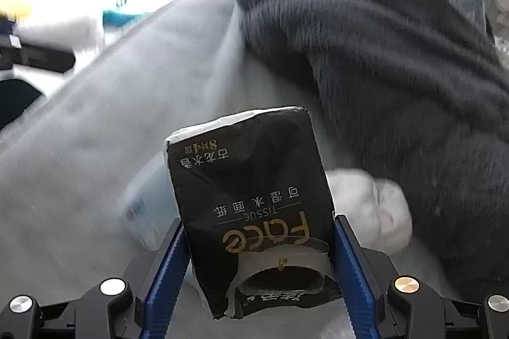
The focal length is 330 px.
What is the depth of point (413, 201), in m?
0.236
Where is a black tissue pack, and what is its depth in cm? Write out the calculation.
Location: (252, 193)
Edges: (186, 232), (330, 196)
Span in the image = sqrt((330 - 186)^2 + (232 - 196)^2) = 148 px
Actual span: about 5.1 cm
Distance from the camera = focal length * actual span / span in the image = 330 * 5.1 / 148 = 11.4 cm
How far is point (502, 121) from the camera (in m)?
0.242
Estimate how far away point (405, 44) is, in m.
0.252
